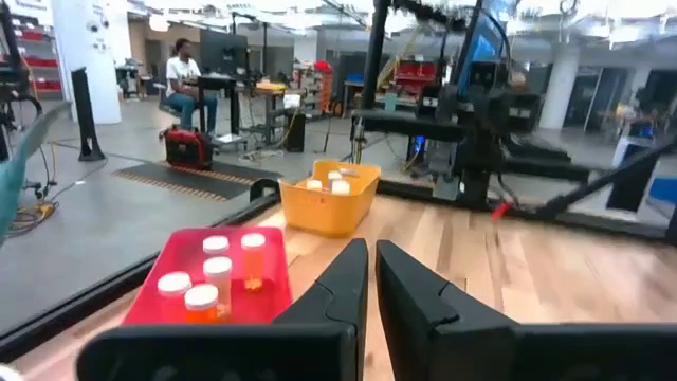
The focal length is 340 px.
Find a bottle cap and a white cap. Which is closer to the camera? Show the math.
Bottle cap: pixel (215, 245), depth ≈ 38.8 cm
White cap: pixel (175, 285), depth ≈ 30.4 cm
Compare the depths: 30.4 < 38.8
Closer: white cap
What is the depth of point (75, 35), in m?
3.594
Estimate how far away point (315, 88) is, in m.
4.261
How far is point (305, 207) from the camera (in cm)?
57.9
